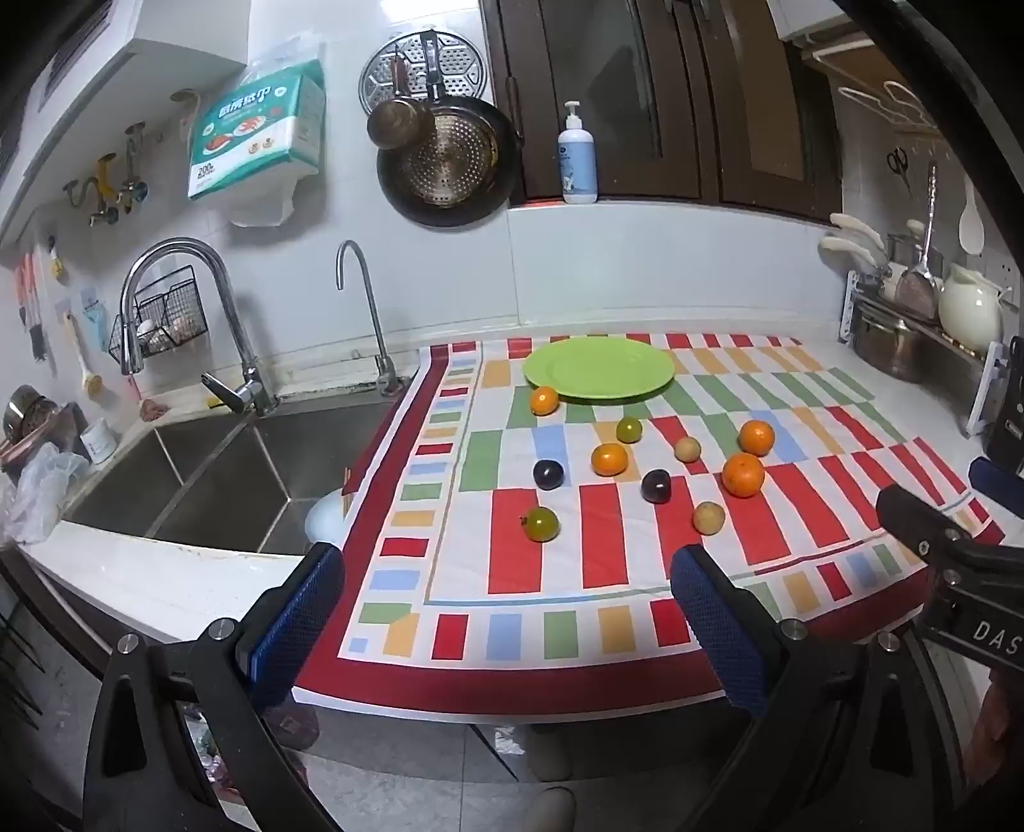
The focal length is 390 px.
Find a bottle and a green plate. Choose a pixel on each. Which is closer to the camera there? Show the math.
Bottle: at (577, 163), depth ~ 51.7 cm
Green plate: at (581, 368), depth ~ 57.3 cm
Compare the depths: 51.7 < 57.3
Answer: bottle
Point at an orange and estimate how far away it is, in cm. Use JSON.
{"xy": [741, 472], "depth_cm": 30.3}
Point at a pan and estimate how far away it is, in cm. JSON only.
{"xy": [456, 177], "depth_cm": 49.5}
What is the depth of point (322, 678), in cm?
21.1
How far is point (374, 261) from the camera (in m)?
0.604
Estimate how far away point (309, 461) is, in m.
0.669
